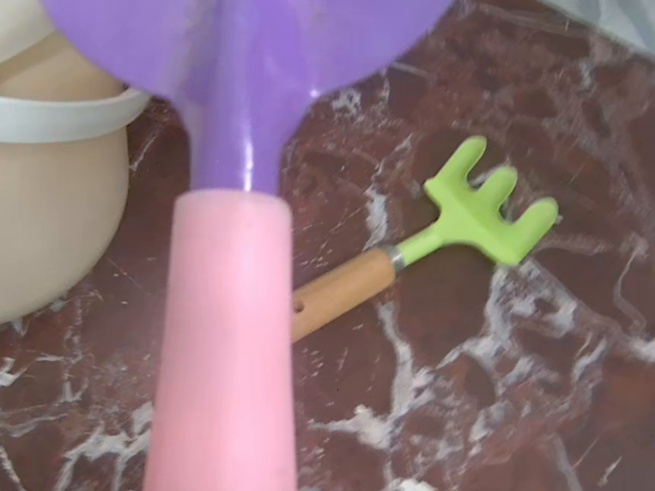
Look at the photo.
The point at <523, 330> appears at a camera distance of 0.351 m.
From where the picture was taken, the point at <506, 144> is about 0.435 m away.
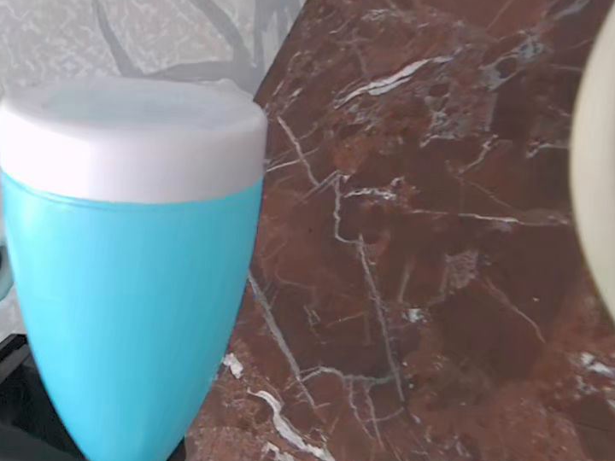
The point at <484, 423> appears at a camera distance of 0.357 m.
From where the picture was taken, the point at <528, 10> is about 0.480 m away.
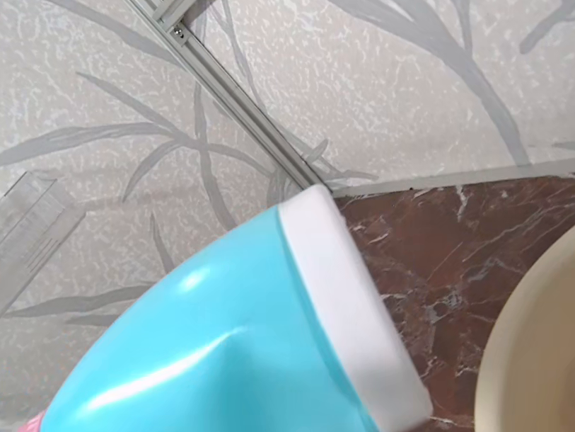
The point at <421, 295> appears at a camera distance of 0.556 m.
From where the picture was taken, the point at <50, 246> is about 0.676 m away.
